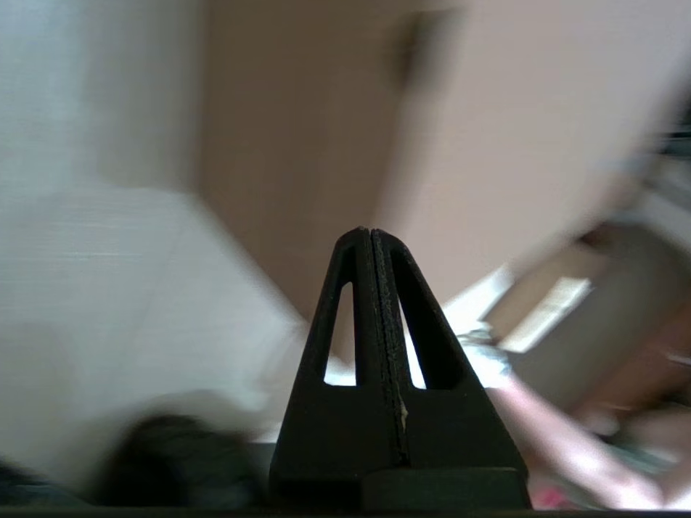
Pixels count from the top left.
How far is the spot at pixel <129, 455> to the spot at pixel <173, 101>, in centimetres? 30.6cm.
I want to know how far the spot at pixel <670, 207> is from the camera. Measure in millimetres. 673mm.
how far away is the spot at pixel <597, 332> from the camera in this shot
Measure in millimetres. 865mm.
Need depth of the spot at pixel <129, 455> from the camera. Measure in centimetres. 39.4cm.
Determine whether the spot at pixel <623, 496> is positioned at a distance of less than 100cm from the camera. Yes.
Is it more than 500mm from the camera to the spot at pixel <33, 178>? No.
